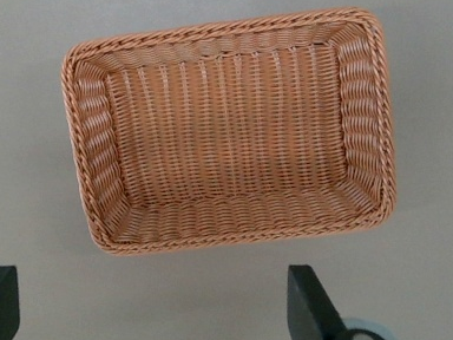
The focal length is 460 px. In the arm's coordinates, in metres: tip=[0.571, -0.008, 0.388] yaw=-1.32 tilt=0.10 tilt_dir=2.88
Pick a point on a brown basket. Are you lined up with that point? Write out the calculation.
Brown basket: pixel (232, 132)
Spot straight below the gripper: (190, 97)
Offset right in the picture: about 0.051 m
Offset up in the picture: about -0.044 m
Picture right, in the arm's axes = (cos(yaw), sin(yaw)) = (cos(-1.32), sin(-1.32)) = (0.248, -0.969)
Picture up, in the arm's axes = (-sin(yaw), cos(yaw)) = (0.969, 0.248)
Move = offset right * picture right + offset up * picture up = 0.051 * (0.248, -0.969) + (-0.044) * (0.969, 0.248) = (-0.030, -0.060) m
Target = tip + move = (0.571, -0.008) + (-0.030, -0.060) = (0.541, -0.068) m
Length of the move = sqrt((-0.030)^2 + (-0.060)^2) = 0.067 m
Lined up (within 0.02 m)? 0.067 >= 0.02, so no
